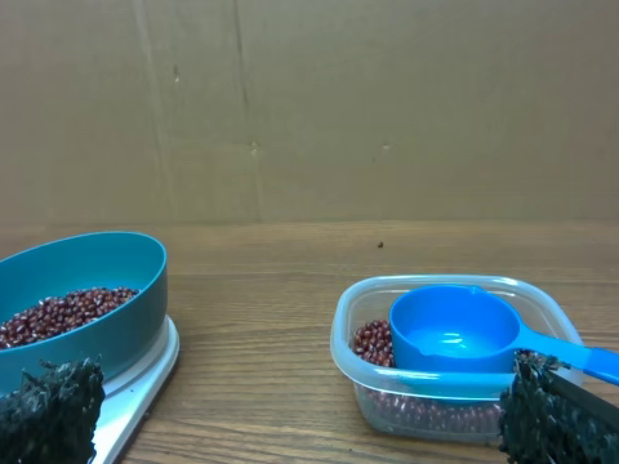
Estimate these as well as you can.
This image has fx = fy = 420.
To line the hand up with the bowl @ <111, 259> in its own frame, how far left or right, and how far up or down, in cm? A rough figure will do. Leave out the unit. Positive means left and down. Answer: [+19, +12]
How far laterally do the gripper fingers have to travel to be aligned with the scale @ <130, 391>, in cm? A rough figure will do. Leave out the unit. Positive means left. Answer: +14
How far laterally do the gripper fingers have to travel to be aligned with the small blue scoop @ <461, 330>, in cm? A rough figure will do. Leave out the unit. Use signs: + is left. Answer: -11
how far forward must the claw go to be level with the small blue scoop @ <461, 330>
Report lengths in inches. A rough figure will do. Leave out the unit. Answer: 7
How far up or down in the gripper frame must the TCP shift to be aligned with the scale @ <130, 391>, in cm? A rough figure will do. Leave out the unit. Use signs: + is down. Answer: +17
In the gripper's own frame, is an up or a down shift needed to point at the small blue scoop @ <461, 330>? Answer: down
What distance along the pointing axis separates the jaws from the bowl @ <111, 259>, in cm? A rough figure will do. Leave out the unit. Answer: 28
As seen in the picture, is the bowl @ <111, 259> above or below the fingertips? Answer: above
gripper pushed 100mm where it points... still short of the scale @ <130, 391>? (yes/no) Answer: yes
